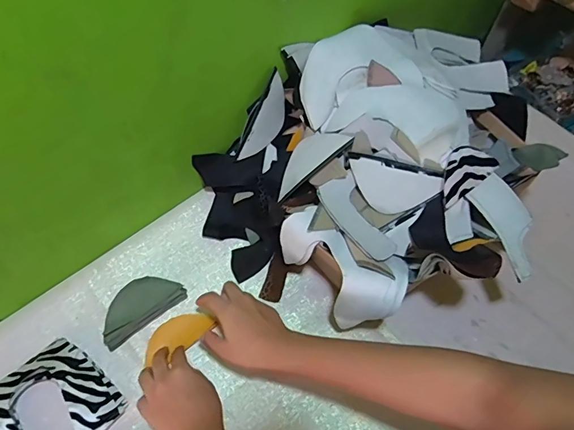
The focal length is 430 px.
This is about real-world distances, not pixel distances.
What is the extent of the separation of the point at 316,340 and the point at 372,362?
0.066 meters

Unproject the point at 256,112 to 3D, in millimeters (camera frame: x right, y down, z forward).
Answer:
(-44, -150, 625)

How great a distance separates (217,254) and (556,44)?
3.391 ft

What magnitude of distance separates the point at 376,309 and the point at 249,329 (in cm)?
15.3

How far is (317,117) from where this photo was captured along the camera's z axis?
62.0 cm

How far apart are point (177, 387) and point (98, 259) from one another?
0.868 ft

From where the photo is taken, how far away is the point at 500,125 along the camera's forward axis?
62.6cm

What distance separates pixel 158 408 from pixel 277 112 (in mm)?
426

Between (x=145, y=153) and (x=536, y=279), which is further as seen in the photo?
(x=536, y=279)

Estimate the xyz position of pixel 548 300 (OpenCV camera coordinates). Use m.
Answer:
(0.373, 0.122, 0.610)

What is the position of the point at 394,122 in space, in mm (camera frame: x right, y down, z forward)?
(145, -124, 574)

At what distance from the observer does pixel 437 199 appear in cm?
54.2

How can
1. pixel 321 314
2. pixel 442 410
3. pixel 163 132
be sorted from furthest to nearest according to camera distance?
pixel 321 314, pixel 163 132, pixel 442 410

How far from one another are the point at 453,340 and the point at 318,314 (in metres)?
0.187

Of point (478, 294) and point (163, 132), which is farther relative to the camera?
point (478, 294)

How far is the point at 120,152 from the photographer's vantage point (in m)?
0.522

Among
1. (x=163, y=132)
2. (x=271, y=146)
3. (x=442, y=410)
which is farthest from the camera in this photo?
(x=271, y=146)

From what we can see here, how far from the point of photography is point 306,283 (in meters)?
0.613

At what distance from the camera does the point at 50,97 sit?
411 millimetres

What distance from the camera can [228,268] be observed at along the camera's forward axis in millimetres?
616

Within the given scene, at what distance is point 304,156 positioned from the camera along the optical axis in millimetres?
621

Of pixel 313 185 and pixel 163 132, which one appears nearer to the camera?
pixel 163 132

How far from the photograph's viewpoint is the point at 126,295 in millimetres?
577
